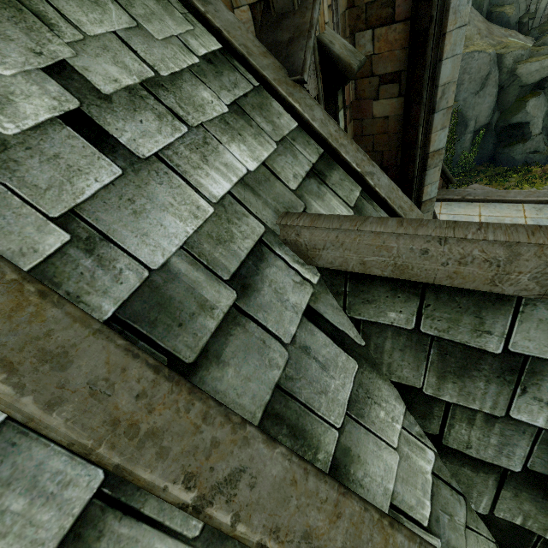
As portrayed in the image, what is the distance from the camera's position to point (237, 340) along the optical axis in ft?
7.54

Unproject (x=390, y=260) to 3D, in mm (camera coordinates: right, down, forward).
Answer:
(1050, -120, 2480)

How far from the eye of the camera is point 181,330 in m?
2.09

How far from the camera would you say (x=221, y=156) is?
2.90 metres

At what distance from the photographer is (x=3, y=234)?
1.73m

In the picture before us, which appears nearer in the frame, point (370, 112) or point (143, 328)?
point (143, 328)

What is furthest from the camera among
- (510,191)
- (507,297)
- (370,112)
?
(510,191)

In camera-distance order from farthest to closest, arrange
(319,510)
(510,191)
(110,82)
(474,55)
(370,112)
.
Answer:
(474,55), (510,191), (370,112), (110,82), (319,510)

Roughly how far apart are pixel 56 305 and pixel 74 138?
1.38 m

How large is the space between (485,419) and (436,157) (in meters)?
6.50

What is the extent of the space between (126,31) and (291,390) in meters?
3.91

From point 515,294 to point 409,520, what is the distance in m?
2.28

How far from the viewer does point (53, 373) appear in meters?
1.54

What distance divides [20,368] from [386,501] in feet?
9.96

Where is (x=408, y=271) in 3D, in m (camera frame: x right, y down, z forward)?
(1.21, -0.02, 2.48)

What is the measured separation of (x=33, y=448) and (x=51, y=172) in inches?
70.4

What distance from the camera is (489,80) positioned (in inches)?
741

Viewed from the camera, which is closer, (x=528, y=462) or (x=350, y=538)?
(x=350, y=538)

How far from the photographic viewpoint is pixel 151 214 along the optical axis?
2279 millimetres

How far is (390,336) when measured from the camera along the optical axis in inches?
113

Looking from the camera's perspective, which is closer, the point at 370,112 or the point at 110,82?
the point at 110,82

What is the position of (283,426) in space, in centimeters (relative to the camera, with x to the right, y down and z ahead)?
(8, 125, 225)

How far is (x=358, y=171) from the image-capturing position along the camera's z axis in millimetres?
3988
